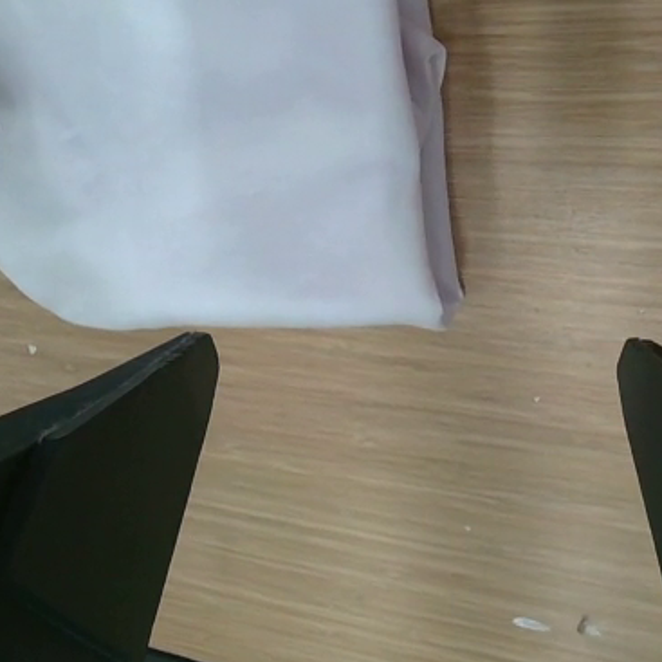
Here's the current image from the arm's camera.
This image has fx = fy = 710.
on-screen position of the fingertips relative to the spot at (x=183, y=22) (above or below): below
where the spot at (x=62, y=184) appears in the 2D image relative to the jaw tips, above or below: above
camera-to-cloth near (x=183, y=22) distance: 246 mm
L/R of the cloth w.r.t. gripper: left
